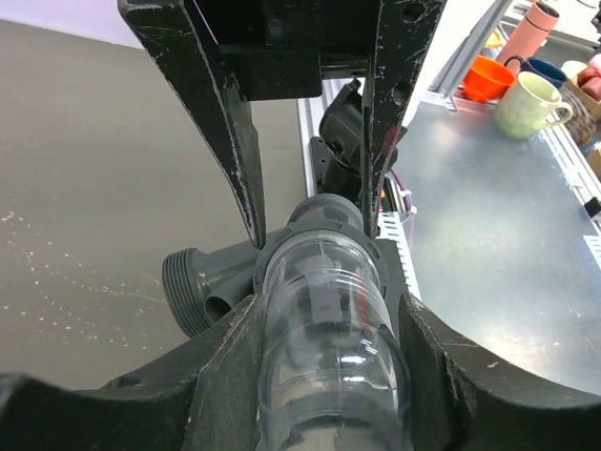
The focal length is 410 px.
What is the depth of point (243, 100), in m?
0.20
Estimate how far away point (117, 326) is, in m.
0.38
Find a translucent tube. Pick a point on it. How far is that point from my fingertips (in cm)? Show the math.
Where the fingertips would meet: pixel (333, 306), depth ≈ 14.9 cm
Translucent tube: pixel (333, 384), depth ≈ 11.6 cm
Forward = object depth - fingertip depth = 11.6 - 14.9 = -3.3 cm
Right of the fingertips ≈ 0.0 cm
Down from the fingertips ≈ 1.8 cm
Distance = √(forward² + right² + down²) = √((-3.3)² + 0.0² + 1.8²) = 3.8 cm
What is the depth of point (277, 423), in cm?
11.9
